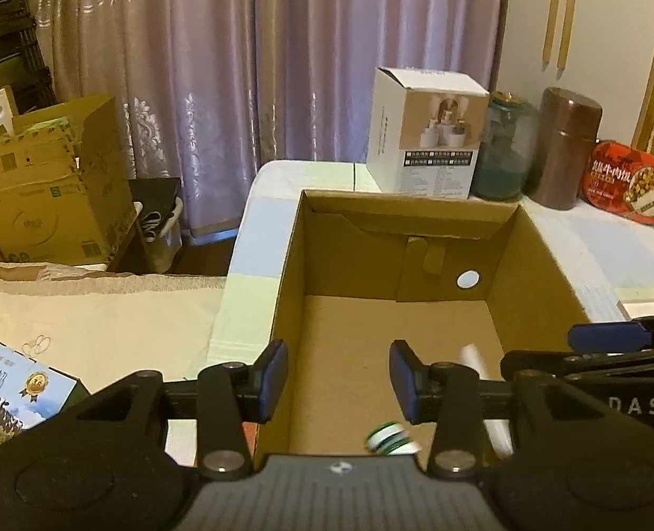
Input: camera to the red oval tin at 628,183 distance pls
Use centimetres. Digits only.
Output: 55.1
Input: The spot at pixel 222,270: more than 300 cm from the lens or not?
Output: Nope.
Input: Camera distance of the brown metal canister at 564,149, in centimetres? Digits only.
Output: 53.2
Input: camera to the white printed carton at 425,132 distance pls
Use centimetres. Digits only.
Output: 49.9
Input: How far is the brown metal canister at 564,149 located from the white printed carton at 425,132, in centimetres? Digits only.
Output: 25.3
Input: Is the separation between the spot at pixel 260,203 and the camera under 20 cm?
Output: Nope.
